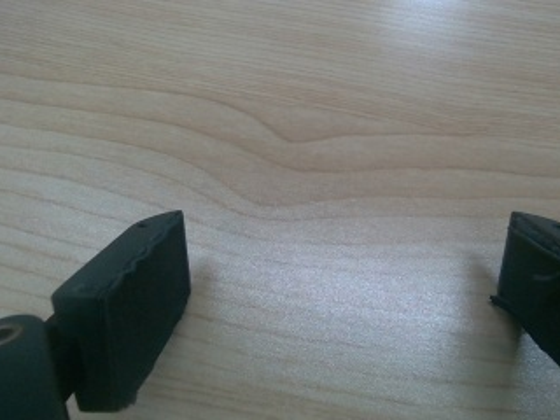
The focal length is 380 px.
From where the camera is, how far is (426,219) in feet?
0.355

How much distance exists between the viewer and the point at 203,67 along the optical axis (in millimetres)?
144

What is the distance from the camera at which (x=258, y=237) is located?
110 mm

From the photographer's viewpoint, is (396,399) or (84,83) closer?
(396,399)

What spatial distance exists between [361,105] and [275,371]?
0.089m

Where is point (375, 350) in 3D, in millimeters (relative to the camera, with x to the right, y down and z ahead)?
(24, 35, 93)

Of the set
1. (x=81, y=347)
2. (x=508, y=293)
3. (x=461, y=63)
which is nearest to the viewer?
(x=81, y=347)

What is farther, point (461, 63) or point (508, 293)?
point (461, 63)

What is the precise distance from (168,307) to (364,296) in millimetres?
49

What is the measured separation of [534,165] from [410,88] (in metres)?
0.049

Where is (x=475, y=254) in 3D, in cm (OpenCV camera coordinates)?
(5.5, 1.3, 10.2)

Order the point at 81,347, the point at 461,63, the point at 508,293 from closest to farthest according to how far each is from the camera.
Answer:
the point at 81,347 < the point at 508,293 < the point at 461,63

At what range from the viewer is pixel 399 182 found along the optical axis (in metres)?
0.115

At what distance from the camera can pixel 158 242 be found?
0.078m

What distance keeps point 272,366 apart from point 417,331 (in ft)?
0.123

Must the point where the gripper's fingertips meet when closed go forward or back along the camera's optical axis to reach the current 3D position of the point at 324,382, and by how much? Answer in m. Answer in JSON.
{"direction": "back", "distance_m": 0.021}

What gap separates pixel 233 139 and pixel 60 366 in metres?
0.083

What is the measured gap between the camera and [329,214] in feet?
0.365

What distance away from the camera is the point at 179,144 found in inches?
5.02

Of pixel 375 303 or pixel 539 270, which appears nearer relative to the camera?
pixel 539 270

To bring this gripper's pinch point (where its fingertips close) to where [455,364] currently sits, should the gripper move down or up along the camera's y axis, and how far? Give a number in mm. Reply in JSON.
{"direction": "down", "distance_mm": 30}

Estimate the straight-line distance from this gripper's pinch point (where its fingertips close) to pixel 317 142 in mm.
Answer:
34

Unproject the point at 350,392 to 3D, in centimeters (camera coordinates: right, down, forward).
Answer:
(1.7, 4.4, 8.9)

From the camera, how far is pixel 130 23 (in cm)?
15.9

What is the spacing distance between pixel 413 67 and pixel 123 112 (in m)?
0.105

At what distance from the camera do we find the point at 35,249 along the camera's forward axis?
0.371 ft

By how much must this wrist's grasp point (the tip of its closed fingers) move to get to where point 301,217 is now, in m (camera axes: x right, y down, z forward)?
(-0.011, -0.006, 0.000)
